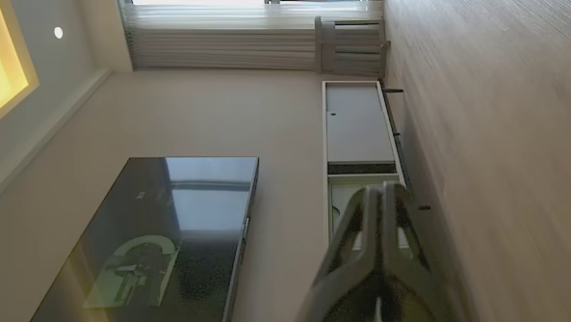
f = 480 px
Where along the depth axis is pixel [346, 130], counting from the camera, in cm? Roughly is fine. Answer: 235
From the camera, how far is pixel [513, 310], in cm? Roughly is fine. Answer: 126
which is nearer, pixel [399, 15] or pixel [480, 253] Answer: pixel [480, 253]
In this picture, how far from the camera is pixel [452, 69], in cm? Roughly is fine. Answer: 174
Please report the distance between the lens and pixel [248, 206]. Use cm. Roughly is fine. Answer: 244
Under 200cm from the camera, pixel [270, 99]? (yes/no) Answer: No.
